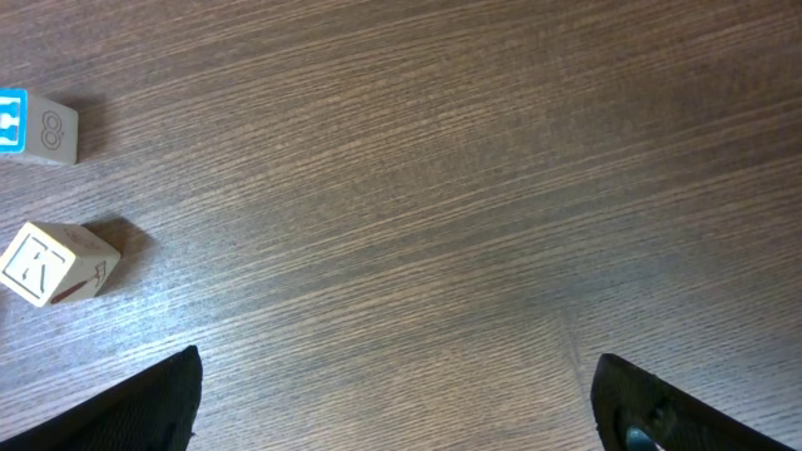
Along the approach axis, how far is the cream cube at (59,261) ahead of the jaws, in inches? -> about 3.5 inches
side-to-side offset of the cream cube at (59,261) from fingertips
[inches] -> 6.1 inches left
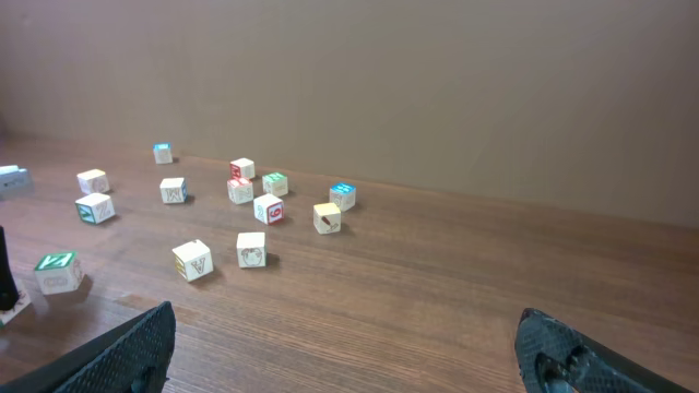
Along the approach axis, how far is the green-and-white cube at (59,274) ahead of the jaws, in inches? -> about 8.4 inches
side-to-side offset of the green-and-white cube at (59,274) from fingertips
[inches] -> 11.4 inches left
